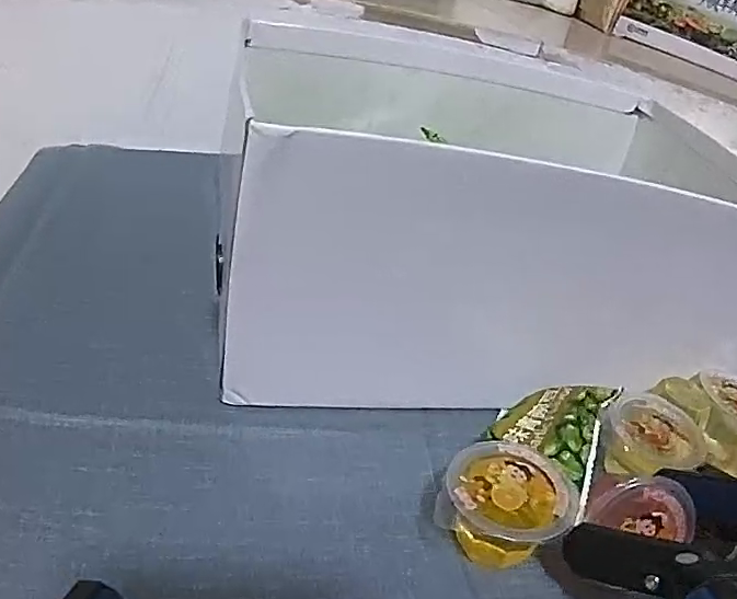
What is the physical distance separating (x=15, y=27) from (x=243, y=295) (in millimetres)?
345

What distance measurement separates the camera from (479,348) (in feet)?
0.91

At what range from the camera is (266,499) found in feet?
0.77

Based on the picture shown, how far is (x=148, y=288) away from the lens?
331 millimetres

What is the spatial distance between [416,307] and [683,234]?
118 millimetres

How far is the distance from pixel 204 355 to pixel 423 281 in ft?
0.35

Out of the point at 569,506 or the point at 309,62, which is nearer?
the point at 569,506

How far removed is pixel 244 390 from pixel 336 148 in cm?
10.8

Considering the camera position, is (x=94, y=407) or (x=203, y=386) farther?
(x=203, y=386)

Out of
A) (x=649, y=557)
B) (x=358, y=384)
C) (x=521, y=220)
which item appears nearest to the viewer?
(x=649, y=557)

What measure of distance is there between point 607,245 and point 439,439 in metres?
0.11

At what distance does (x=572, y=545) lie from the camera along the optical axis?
20.8 cm

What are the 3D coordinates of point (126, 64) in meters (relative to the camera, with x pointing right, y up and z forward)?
(-0.177, 0.176, 0.452)

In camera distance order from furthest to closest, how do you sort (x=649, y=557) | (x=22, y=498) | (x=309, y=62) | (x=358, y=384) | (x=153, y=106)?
(x=153, y=106) > (x=309, y=62) > (x=358, y=384) > (x=22, y=498) > (x=649, y=557)

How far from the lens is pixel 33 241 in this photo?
1.152ft

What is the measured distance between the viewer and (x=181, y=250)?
1.207 feet

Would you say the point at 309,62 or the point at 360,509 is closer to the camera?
the point at 360,509

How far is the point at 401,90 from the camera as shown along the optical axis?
41.5 centimetres

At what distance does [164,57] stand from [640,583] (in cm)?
44.6

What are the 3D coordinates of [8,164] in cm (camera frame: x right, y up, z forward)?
(-28.5, 11.4, 47.4)

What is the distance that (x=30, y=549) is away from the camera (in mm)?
192

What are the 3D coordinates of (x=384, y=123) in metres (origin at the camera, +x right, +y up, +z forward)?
(0.010, 0.114, 0.424)

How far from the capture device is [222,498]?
0.23 metres
